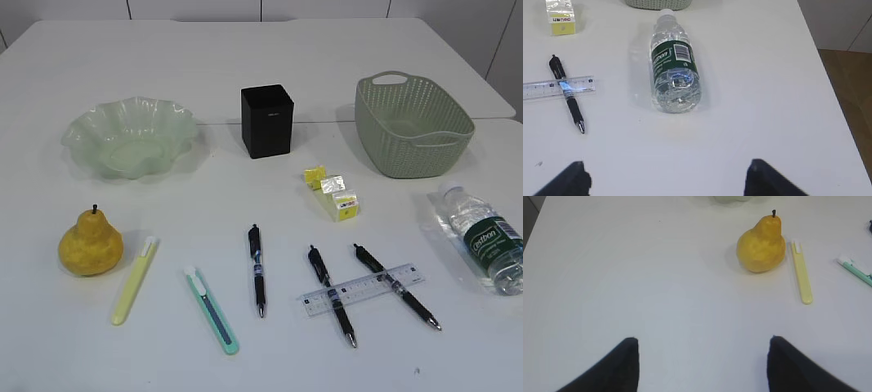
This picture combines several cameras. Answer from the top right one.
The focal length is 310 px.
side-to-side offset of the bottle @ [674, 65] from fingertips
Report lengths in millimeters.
16 mm to the right
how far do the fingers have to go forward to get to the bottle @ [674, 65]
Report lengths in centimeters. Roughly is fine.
28 cm
